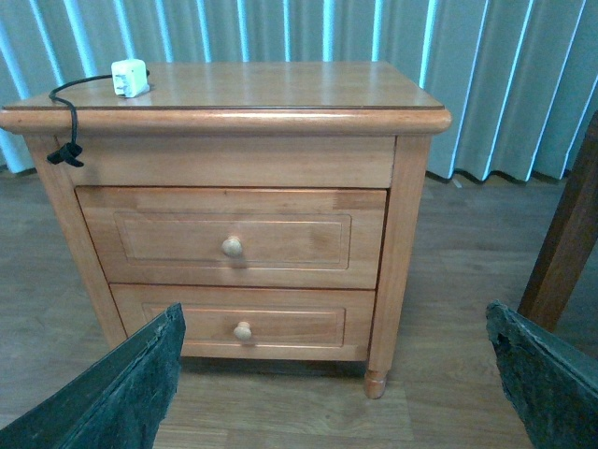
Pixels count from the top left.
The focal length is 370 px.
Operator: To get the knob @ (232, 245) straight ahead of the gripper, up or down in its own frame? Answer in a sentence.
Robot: Shift down.
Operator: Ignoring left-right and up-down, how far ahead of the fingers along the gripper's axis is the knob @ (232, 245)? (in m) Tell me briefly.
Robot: Still 0.308 m.
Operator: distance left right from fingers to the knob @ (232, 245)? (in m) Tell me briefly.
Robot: Something like 0.091 m left.
